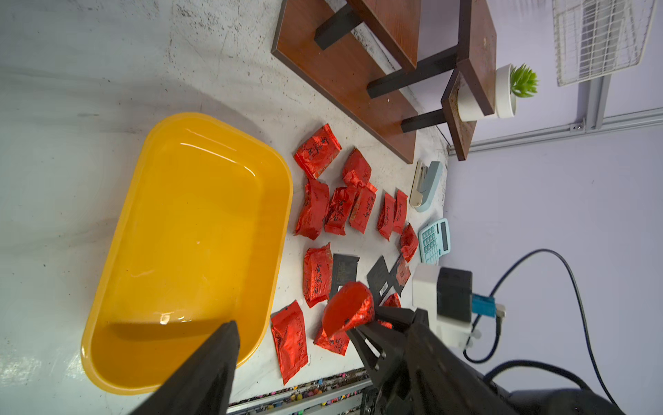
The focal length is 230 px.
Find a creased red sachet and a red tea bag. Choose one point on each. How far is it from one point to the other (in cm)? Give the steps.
Creased red sachet: pixel (344, 193), depth ≈ 44.0 cm
Red tea bag: pixel (316, 196), depth ≈ 38.8 cm
Gap in the image plane ≈ 5.0 cm
Depth gap = 44.0 - 38.8 = 5.2 cm
Total distance = sqrt(gap in the image plane^2 + depth gap^2) = sqrt(5.0^2 + 5.2^2) = 7.2 cm
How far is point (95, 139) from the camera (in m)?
0.228
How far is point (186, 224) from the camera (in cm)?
28.1
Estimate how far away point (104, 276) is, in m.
0.183
